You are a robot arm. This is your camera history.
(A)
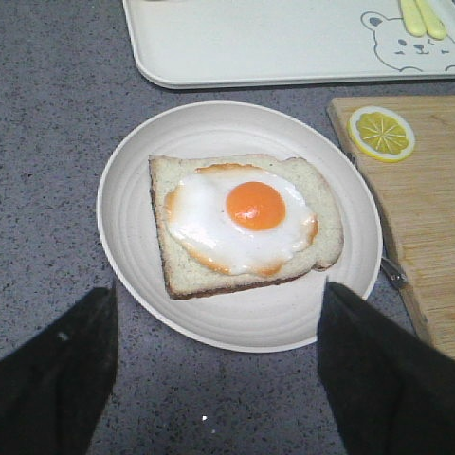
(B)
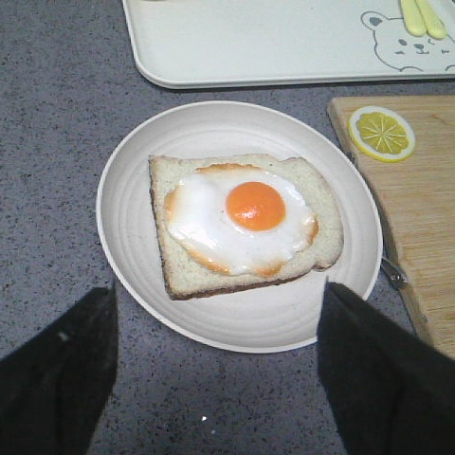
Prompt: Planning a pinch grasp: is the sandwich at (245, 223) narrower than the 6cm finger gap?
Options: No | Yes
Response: No

